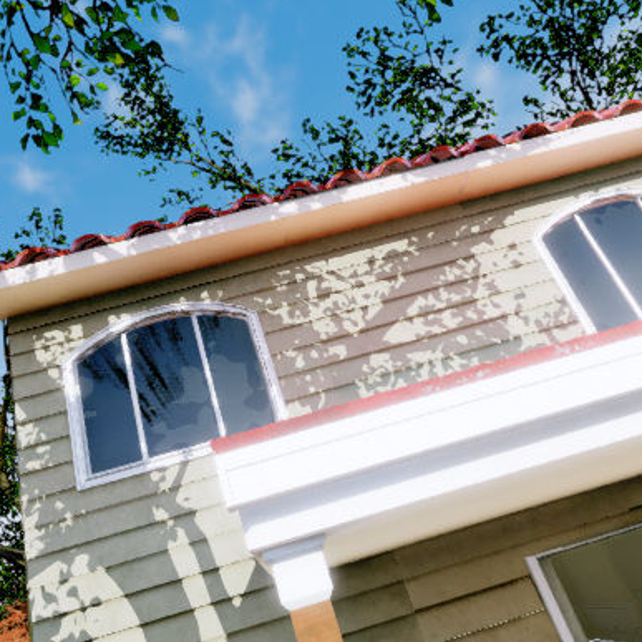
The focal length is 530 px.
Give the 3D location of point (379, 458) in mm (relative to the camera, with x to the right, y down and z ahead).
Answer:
(161, 402, 1528)

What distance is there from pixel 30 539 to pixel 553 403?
4415 mm

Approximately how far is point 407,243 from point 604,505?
3074 mm

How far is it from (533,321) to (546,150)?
1.83 m

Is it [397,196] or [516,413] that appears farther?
[397,196]

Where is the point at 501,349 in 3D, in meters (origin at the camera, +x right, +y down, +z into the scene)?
(1.72, 0.30, 5.33)

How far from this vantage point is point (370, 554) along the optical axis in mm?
4131

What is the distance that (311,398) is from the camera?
4.98 m

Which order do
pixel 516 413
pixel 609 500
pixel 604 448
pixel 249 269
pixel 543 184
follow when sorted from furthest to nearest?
pixel 543 184 → pixel 249 269 → pixel 609 500 → pixel 604 448 → pixel 516 413

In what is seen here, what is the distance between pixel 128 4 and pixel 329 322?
10.1 ft

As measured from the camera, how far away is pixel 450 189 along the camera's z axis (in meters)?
5.94

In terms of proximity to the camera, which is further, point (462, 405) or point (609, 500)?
point (609, 500)

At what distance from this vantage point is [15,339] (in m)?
5.12

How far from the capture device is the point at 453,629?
410 cm

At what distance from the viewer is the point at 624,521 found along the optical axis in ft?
15.1

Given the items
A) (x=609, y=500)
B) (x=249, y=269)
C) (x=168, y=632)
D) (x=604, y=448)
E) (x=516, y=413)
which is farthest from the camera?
(x=249, y=269)

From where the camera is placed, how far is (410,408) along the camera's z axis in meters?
1.61

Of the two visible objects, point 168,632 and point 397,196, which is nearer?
point 168,632

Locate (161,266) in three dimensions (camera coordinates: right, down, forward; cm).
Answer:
(-166, -55, 538)

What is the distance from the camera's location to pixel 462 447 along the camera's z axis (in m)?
1.66

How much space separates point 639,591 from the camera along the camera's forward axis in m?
10.8

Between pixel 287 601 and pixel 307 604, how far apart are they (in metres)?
0.06

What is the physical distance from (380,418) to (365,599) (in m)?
3.25
